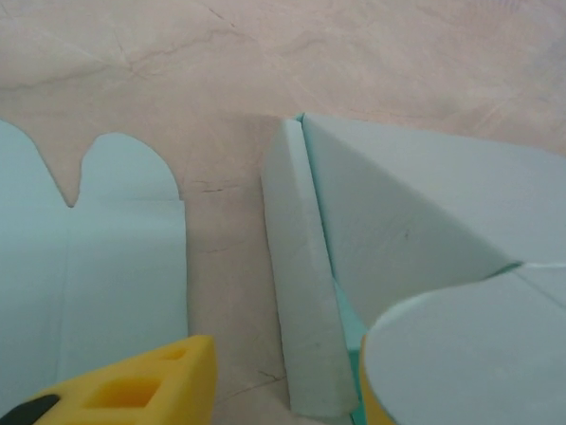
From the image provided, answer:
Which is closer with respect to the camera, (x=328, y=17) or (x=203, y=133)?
(x=203, y=133)

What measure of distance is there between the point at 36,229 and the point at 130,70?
86 mm

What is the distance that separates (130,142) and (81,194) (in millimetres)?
30

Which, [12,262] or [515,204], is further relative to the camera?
[12,262]

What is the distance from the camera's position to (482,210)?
0.082 m

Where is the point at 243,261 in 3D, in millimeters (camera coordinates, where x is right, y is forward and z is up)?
(-16, 153, -20)

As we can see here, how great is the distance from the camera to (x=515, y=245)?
6.7cm

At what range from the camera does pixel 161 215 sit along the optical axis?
14.7 centimetres

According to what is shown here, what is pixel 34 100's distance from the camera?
5.93 inches

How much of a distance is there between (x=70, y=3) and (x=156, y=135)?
0.083 metres

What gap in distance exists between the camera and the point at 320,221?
124 millimetres

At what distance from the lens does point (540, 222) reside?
0.080 metres

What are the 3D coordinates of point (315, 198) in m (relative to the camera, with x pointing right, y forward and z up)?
(0.011, 0.127, 0.005)

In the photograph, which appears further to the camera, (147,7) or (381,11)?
(381,11)

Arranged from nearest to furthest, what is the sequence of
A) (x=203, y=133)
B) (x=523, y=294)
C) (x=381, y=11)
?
(x=523, y=294), (x=203, y=133), (x=381, y=11)

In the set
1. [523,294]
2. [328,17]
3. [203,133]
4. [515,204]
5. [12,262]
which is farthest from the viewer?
[328,17]

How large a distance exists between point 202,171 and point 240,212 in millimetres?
25

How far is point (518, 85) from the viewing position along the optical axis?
1.000ft

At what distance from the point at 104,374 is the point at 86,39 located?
0.162 m

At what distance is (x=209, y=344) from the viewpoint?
86 mm

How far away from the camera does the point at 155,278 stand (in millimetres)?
137

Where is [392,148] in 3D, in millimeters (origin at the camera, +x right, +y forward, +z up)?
(36, 121, 21)
